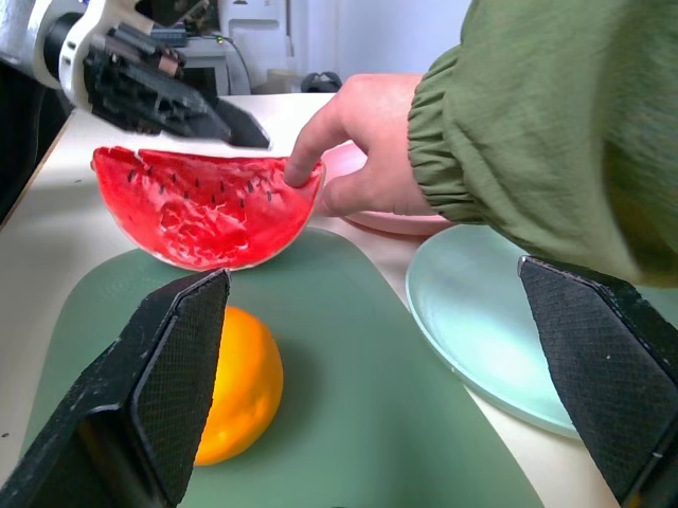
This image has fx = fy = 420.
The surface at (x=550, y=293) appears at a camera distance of nine centimetres.
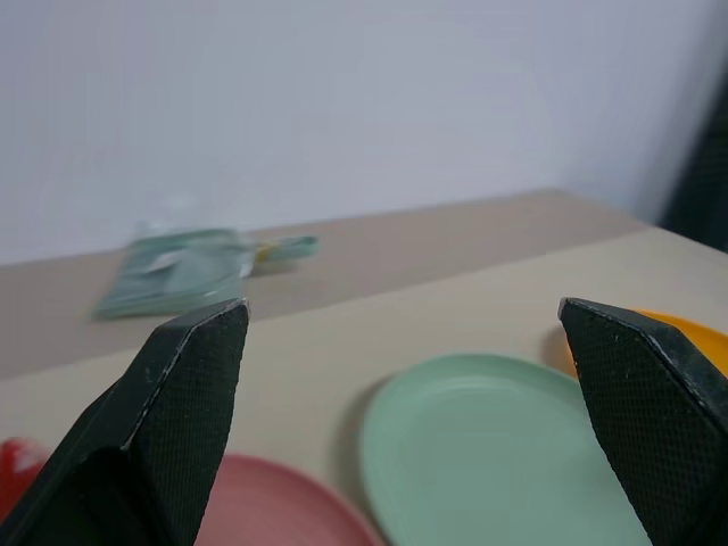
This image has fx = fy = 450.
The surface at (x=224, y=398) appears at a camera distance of nine centimetres.
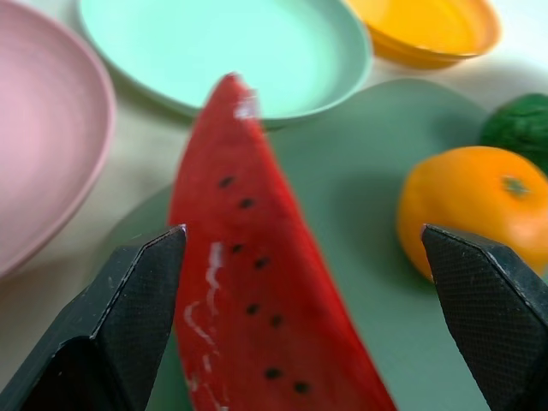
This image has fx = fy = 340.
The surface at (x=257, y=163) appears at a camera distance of ten centimetres.
